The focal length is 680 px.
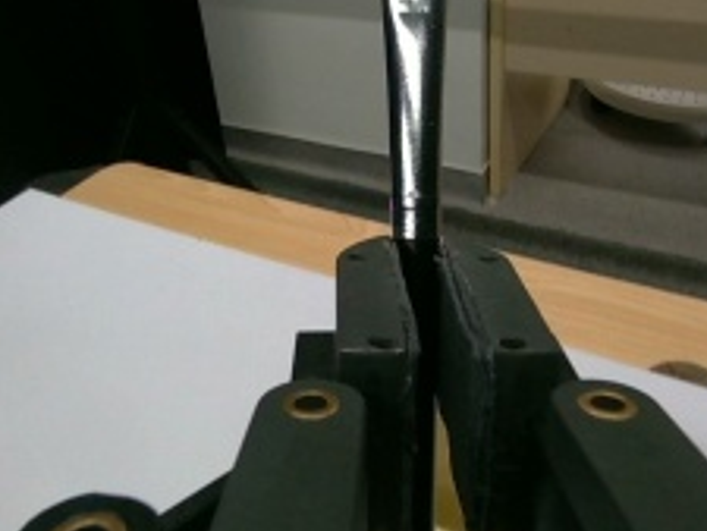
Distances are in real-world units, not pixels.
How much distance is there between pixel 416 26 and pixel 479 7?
1399 mm

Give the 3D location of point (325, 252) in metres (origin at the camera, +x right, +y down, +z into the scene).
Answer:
(-0.021, -0.010, 0.519)

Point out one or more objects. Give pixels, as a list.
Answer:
- brush [416, 80]

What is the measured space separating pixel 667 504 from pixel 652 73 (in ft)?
4.727

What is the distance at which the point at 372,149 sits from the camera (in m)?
1.721

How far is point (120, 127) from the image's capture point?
1551 mm

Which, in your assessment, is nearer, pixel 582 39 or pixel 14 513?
pixel 14 513

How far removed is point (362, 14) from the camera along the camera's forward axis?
1500 mm

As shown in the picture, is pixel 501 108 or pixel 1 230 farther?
pixel 501 108

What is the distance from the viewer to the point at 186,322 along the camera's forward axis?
0.443 metres

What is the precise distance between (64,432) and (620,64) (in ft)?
4.207

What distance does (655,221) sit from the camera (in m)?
1.519

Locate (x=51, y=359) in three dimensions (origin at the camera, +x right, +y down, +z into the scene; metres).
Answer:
(-0.188, 0.059, 0.426)

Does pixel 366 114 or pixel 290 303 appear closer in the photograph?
pixel 290 303

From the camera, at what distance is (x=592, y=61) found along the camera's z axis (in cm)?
136.6

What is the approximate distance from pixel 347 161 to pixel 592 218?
24.65 inches

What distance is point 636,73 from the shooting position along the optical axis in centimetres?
133.8

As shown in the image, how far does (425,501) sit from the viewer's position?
9.1cm
